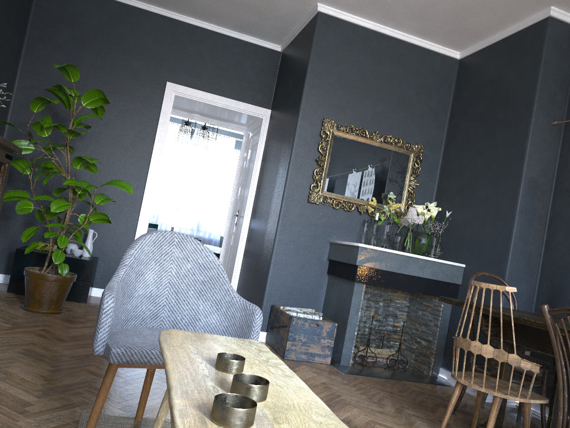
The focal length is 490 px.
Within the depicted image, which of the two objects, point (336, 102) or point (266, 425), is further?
point (336, 102)

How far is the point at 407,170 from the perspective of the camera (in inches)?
183

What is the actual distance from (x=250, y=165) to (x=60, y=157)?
216cm

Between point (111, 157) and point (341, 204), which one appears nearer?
point (341, 204)

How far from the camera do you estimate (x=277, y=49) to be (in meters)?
5.46

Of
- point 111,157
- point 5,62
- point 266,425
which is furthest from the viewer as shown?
point 111,157

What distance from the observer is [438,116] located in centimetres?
477

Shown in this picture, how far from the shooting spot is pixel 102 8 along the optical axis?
4.93 m

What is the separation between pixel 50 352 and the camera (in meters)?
2.80

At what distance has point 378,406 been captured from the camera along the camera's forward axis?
2964 mm

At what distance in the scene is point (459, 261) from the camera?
4.23m

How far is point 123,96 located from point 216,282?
11.5 ft

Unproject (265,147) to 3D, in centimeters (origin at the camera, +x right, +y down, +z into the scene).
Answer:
(-21, -79, 531)

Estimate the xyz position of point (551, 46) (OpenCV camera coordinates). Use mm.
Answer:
(2049, -1344, 3789)

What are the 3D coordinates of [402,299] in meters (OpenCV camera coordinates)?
(1.10, 0.73, 4.62)

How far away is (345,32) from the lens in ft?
14.7

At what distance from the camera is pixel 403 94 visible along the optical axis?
4657 mm

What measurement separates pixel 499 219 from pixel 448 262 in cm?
53

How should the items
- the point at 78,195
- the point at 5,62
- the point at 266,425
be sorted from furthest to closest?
1. the point at 5,62
2. the point at 78,195
3. the point at 266,425

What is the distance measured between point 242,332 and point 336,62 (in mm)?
3128

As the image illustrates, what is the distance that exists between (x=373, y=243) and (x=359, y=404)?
66.8 inches

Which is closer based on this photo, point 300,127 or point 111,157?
point 300,127

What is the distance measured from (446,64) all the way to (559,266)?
2.24 m
